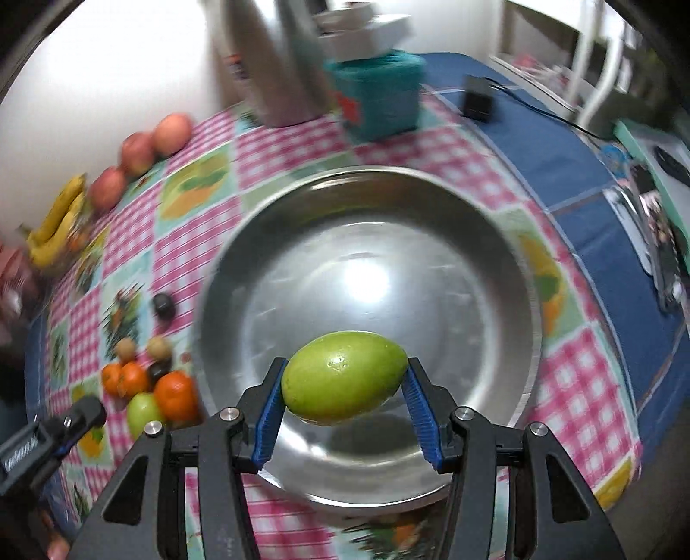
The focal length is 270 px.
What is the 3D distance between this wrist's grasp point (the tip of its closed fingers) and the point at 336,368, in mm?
37

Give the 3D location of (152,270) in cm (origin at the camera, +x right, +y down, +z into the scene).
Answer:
(-21.2, -2.8, 23.7)

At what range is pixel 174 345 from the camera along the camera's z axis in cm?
20.1

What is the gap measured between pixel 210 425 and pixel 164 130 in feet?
1.398

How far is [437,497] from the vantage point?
0.106 m

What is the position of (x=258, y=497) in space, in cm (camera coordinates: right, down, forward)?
(-6.3, 14.9, 14.7)

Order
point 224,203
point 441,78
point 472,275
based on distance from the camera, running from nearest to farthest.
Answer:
1. point 472,275
2. point 224,203
3. point 441,78

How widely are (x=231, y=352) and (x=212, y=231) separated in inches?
5.10

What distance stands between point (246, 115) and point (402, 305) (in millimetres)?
364

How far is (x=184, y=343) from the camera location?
200 millimetres

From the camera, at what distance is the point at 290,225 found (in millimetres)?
202

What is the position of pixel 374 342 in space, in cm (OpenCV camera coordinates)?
(1.2, 1.9, 10.4)

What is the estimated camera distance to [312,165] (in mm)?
240

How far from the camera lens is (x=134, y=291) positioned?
23.3 cm

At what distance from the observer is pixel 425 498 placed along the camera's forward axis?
0.107 m

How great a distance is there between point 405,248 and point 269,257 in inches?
4.17

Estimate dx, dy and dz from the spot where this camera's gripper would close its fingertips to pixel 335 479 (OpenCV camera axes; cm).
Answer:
(-0.6, 7.7, 0.6)

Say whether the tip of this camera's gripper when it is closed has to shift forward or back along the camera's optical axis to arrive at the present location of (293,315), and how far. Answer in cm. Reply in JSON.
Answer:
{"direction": "forward", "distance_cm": 6.2}

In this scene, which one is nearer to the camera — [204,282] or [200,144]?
[204,282]

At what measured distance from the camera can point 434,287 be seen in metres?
0.180

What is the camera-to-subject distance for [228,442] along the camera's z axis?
65mm

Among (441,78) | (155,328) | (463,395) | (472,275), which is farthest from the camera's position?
(441,78)

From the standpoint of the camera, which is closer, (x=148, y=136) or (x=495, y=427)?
(x=495, y=427)

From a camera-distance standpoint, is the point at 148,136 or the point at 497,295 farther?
the point at 148,136

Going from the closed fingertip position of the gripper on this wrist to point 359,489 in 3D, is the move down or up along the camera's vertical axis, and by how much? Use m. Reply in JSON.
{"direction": "down", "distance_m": 0.078}

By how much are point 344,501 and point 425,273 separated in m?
0.160

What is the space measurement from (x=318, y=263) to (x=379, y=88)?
0.167 m
